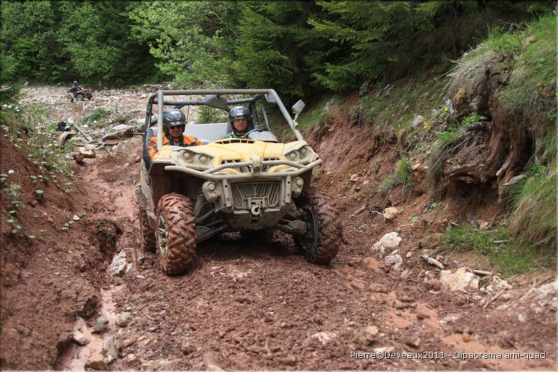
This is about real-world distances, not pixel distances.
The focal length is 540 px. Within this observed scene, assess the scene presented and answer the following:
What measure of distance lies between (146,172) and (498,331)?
478 centimetres

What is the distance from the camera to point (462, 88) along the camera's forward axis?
21.4 feet

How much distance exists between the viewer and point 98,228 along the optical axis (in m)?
7.77

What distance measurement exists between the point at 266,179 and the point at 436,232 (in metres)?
2.11

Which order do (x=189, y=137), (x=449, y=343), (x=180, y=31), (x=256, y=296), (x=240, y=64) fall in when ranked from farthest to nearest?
(x=180, y=31)
(x=240, y=64)
(x=189, y=137)
(x=256, y=296)
(x=449, y=343)

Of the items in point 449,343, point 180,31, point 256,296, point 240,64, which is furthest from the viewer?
point 180,31

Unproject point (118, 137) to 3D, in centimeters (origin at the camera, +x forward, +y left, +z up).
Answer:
(1831, 541, 165)

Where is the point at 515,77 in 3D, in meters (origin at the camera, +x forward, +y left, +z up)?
(5.53, -2.42, 1.10)

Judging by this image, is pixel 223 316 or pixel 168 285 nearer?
pixel 223 316

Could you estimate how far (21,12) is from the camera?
35906mm

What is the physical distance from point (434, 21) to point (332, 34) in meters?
1.76

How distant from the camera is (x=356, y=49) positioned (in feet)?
34.0

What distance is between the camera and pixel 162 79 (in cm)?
3131

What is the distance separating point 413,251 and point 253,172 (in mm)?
2120

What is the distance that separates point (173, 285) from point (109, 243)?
2443mm

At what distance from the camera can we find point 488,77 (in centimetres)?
591

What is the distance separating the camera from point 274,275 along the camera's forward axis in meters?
5.65

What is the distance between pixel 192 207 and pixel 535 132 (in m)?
3.71

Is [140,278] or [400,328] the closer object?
[400,328]

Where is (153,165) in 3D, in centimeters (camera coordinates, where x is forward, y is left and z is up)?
(611, 141, 23)

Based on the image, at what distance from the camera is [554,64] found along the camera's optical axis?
5.23 m

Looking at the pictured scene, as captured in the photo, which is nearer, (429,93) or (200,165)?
(200,165)

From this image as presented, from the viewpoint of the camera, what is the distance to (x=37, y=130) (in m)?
10.9
